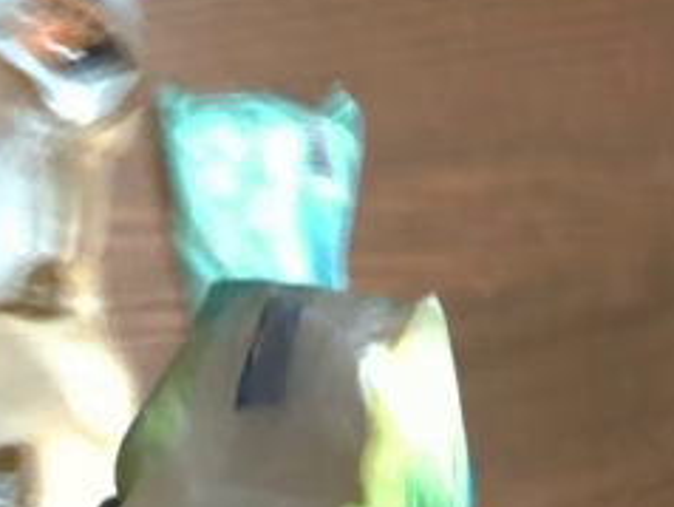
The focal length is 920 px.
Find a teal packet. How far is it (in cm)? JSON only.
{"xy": [261, 151], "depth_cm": 35.2}
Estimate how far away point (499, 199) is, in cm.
42.2
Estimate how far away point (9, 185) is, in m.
0.31
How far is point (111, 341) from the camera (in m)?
0.34
